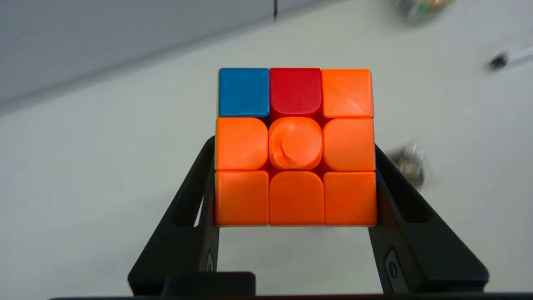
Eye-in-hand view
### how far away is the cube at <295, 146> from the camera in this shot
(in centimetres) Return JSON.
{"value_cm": 10.0}

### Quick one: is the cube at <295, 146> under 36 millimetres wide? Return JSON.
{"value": true}

